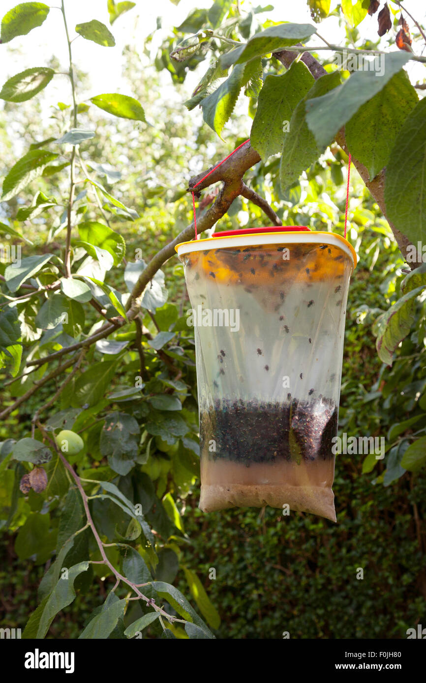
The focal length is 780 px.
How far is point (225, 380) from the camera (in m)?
0.80
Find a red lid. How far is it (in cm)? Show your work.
Position in the image: (263, 230)
Endpoints: (213, 234), (310, 228)
Apparent size = √((310 - 213)² + (234 - 228)²) = 97 px
Real size ≈ 9.9 cm
Depth = focal length × real size / apparent size = 780 × 9.9 / 97 = 79.6 cm
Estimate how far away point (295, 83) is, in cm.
65.8
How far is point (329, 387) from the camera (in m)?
0.80
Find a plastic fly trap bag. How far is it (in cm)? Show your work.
Position in the image: (268, 364)
Endpoints: (268, 229), (268, 503)
Apparent size = 503 - 229 = 274 px
Real size ≈ 27.6 cm
Depth = focal length × real size / apparent size = 780 × 27.6 / 274 = 78.6 cm
